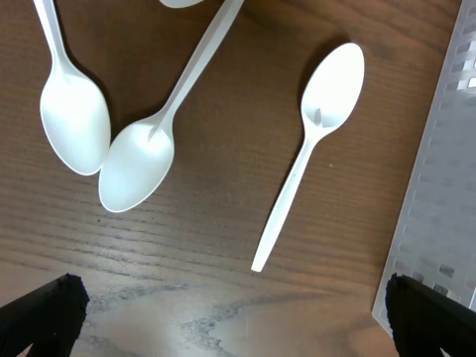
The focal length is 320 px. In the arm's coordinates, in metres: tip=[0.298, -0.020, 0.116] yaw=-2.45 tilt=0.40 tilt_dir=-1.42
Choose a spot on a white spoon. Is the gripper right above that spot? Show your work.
White spoon: pixel (334, 85)
Where the gripper would land: (191, 206)
Offset right in the picture ≈ 0.097 m
Offset up in the picture ≈ 0.082 m
Picture right, in the arm's axes = (cos(yaw), sin(yaw)) = (cos(-2.45), sin(-2.45)) = (-0.770, -0.638)
Picture up, in the arm's axes = (-sin(yaw), cos(yaw)) = (0.638, -0.770)
Move = offset right * picture right + offset up * picture up = 0.097 * (-0.770, -0.638) + 0.082 * (0.638, -0.770) = (-0.022, -0.125) m
Goal = tip + move = (0.298, -0.020) + (-0.022, -0.125) = (0.276, -0.145) m
Length of the move = sqrt((-0.022)^2 + (-0.125)^2) = 0.127 m
Lined up (within 0.02 m)? 0.127 >= 0.02, so no
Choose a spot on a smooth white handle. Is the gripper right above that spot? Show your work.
Smooth white handle: pixel (291, 187)
Where the gripper would land: (191, 206)
Offset right in the picture ≈ 0.071 m
Offset up in the picture ≈ 0.011 m
Picture right, in the arm's axes = (cos(yaw), sin(yaw)) = (cos(-2.45), sin(-2.45)) = (-0.770, -0.638)
Picture up, in the arm's axes = (-sin(yaw), cos(yaw)) = (0.638, -0.770)
Move = offset right * picture right + offset up * picture up = 0.071 * (-0.770, -0.638) + 0.011 * (0.638, -0.770) = (-0.048, -0.054) m
Goal = tip + move = (0.298, -0.020) + (-0.048, -0.054) = (0.250, -0.074) m
Length of the move = sqrt((-0.048)^2 + (-0.054)^2) = 0.072 m
Lined up (within 0.02 m)? 0.072 >= 0.02, so no
